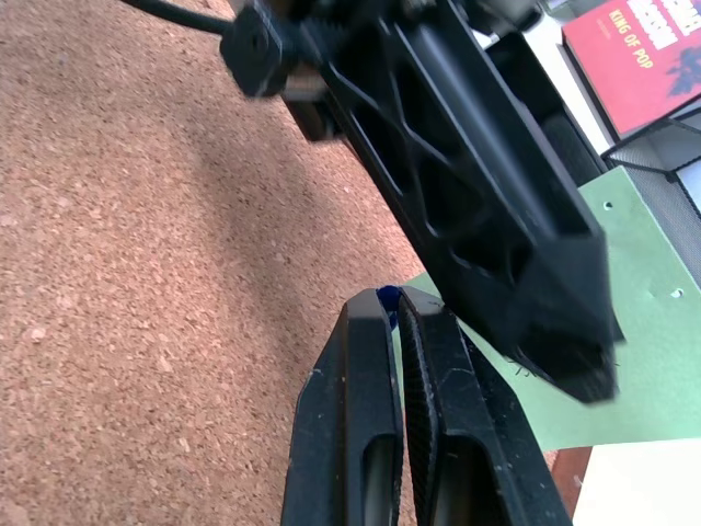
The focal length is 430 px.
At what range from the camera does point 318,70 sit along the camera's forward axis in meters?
0.092

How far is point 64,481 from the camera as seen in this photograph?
111 millimetres

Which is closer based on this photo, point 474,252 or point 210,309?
point 474,252

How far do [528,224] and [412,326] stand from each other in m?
0.027

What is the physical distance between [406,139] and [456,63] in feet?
0.054

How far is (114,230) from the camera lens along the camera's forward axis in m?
0.145

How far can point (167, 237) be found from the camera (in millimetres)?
154

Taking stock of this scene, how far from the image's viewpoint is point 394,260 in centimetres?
21.0

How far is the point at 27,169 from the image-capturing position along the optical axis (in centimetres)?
13.8

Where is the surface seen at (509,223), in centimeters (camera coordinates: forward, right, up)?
(7.4, 2.8, 0.7)

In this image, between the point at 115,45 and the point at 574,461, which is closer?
the point at 115,45

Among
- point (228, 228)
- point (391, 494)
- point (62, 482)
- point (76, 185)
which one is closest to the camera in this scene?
point (391, 494)

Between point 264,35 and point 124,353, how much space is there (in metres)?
0.100

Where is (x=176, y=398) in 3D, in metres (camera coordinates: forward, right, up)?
(0.133, -0.053, -0.042)

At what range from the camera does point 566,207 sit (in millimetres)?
76

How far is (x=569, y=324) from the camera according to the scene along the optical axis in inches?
2.99

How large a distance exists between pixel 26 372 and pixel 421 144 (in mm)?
120

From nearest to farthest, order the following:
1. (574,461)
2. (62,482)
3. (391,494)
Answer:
(391,494)
(62,482)
(574,461)

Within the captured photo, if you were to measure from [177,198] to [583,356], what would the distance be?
0.468 ft

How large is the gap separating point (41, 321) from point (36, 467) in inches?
1.54

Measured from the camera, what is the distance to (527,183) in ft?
0.253

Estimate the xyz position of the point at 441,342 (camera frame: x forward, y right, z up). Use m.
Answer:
(0.072, 0.016, -0.013)

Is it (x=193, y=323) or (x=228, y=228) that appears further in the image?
(x=228, y=228)
